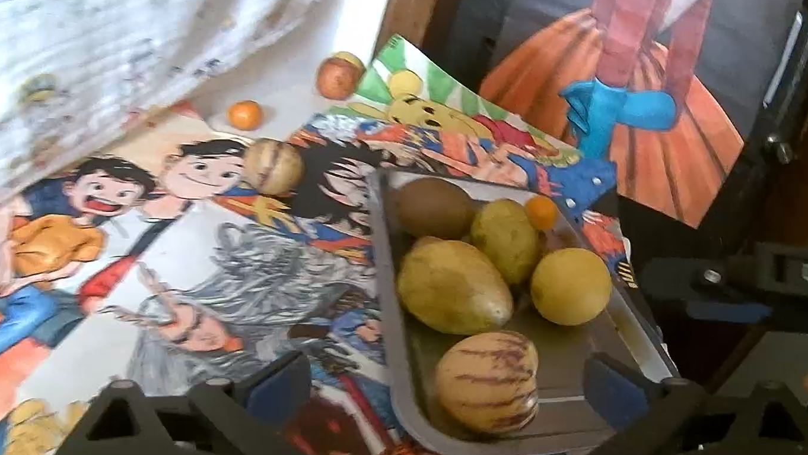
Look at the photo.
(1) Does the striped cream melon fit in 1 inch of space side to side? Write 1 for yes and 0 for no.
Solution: 0
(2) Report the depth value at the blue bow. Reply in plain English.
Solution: From where the picture was taken, the blue bow is about 33.1 inches away.
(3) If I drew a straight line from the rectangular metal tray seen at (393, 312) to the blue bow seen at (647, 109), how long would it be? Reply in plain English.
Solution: The distance of the rectangular metal tray from the blue bow is about 32.1 inches.
